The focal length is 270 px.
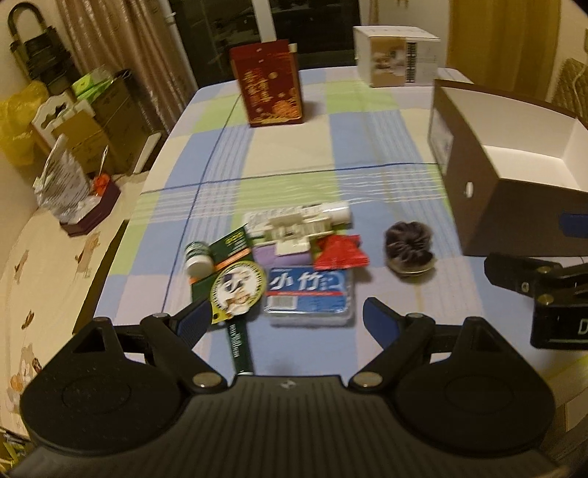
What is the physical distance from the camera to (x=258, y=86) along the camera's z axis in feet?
1.47

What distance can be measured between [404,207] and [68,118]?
1311 mm

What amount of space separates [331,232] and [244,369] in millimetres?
170

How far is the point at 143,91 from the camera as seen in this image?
4.437 ft

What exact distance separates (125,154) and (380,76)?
1.13 metres

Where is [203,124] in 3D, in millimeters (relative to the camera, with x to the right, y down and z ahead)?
(-193, -255, 576)

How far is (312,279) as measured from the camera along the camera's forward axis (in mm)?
268

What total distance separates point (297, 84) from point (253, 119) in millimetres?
116

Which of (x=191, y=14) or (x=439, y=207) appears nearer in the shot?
(x=439, y=207)

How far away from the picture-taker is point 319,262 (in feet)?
0.89

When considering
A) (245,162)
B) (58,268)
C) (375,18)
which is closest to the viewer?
(245,162)

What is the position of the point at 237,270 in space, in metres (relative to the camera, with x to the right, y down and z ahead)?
(-0.057, 0.041, 0.306)

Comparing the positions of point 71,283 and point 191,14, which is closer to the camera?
point 71,283

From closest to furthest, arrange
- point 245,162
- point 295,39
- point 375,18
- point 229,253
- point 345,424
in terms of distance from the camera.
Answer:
1. point 345,424
2. point 229,253
3. point 245,162
4. point 375,18
5. point 295,39

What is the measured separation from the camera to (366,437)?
0.135 feet

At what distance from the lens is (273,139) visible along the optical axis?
0.49m

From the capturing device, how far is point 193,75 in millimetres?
1673

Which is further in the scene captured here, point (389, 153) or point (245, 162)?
point (245, 162)

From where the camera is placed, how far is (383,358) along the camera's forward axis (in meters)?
0.07

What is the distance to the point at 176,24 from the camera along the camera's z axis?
51.95 inches

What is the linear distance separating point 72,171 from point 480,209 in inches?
51.30

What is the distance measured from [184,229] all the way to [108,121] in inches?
39.12

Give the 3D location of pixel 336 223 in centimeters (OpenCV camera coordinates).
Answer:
(5.9, -1.4, 33.1)
